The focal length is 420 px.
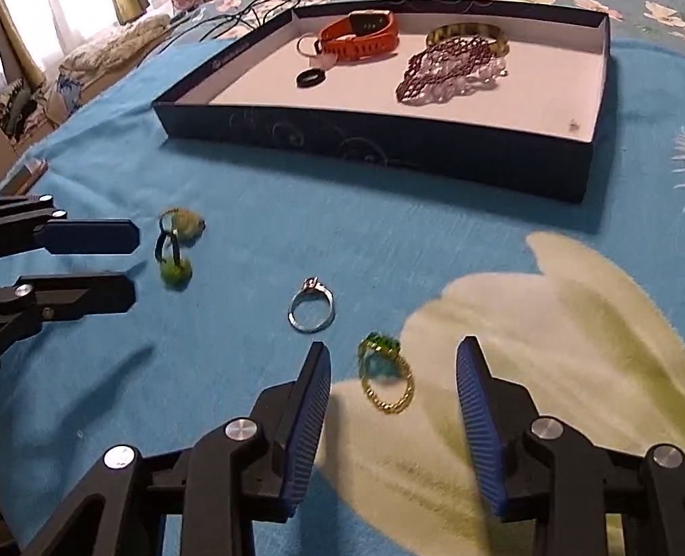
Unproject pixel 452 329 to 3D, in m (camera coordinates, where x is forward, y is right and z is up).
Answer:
(0.137, 0.037, -0.018)

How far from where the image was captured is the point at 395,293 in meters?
0.153

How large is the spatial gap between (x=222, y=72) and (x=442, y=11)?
0.636ft

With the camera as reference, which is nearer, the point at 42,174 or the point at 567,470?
the point at 567,470

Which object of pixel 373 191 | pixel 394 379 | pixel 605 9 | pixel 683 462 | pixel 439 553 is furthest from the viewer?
pixel 605 9

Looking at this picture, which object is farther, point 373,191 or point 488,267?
point 373,191

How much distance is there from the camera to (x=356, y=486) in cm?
11.4

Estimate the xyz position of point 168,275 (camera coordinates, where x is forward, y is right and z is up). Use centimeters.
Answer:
(18.8, -8.4, 0.0)

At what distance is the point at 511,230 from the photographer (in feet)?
0.508

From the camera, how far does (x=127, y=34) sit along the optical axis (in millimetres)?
1764

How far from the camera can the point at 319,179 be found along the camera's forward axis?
20.8 centimetres

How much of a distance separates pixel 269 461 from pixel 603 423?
9.4cm

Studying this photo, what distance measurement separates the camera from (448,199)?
6.88 inches

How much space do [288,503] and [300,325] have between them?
0.088 meters

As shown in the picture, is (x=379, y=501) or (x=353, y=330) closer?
(x=379, y=501)

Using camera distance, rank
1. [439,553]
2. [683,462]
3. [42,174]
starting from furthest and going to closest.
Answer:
[42,174]
[439,553]
[683,462]

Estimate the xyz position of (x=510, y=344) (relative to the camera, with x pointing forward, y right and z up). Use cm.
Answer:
(12.7, 5.5, -2.3)

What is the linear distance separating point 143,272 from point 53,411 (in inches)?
3.52

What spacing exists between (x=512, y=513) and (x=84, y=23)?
2843 millimetres

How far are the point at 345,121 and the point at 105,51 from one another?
7.426 ft

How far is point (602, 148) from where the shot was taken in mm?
169

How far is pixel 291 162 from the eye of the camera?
224 mm

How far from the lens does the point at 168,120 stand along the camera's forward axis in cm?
27.7
